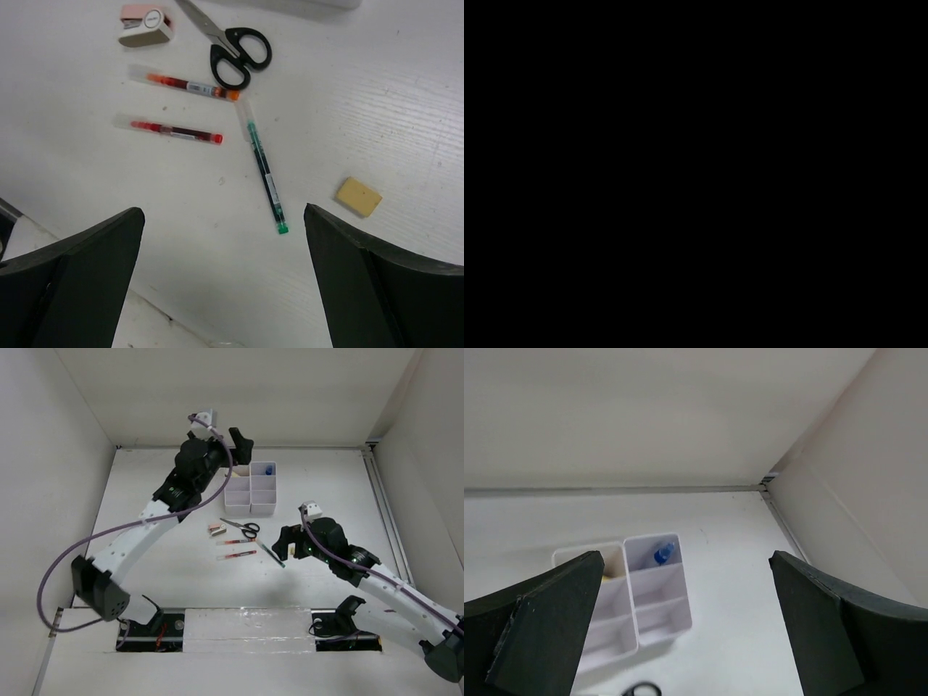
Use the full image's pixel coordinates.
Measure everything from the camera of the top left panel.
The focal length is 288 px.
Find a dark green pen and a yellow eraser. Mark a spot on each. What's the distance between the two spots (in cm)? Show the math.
Dark green pen: at (266, 176), depth ≈ 27.7 cm
Yellow eraser: at (358, 196), depth ≈ 24.6 cm
Offset across the image ≈ 7.8 cm
Depth offset = 27.7 − 24.6 = 3.1 cm
Distance = √(offset across the image² + depth offset²) = √(7.8² + 3.1²) = 8.4 cm
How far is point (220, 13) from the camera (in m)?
0.309
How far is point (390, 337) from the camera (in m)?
0.071
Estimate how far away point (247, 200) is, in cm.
28.9
